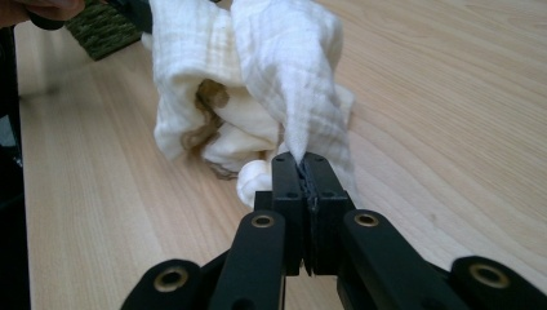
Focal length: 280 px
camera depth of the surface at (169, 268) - 6.0 cm
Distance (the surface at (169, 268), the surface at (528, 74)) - 26.5 cm
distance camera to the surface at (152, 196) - 19.8 cm
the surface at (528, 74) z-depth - 20.2 cm
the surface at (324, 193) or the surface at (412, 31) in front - The surface at (324, 193)
